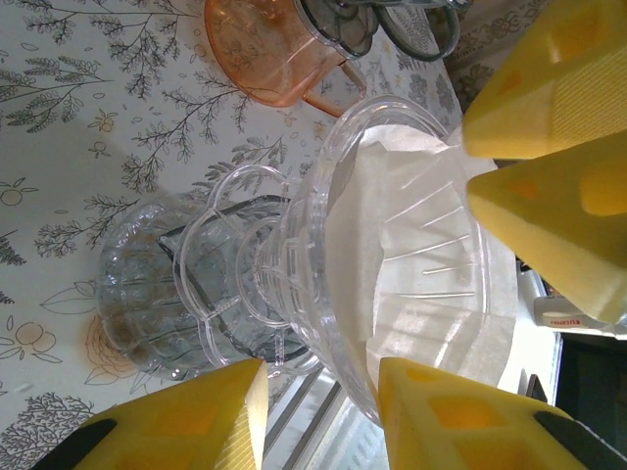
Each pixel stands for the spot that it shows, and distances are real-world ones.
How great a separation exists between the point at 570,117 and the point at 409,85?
45.8cm

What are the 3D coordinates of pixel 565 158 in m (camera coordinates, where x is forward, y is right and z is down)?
(0.070, 0.046, -0.014)

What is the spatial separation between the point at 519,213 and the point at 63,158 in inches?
8.73

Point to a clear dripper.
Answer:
(323, 196)

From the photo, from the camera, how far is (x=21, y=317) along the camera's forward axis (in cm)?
18.1

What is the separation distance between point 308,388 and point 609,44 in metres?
0.29

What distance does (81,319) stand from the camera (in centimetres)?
20.0

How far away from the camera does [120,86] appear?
230 millimetres

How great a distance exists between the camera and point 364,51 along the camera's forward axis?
26.0cm

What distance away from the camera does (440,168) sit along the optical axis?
13.9 cm

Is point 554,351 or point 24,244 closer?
point 24,244

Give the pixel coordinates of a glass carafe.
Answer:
[147, 284]

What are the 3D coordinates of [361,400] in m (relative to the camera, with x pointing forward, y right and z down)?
(0.089, 0.011, 0.039)

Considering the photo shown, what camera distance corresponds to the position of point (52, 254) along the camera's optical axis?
19.4cm

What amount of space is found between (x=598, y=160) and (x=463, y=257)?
0.09 metres

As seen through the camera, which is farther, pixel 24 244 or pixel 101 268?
pixel 101 268

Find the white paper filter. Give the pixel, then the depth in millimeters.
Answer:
(411, 255), 153 millimeters

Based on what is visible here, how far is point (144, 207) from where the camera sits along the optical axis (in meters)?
0.23

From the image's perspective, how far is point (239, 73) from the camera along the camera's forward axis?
0.964 feet
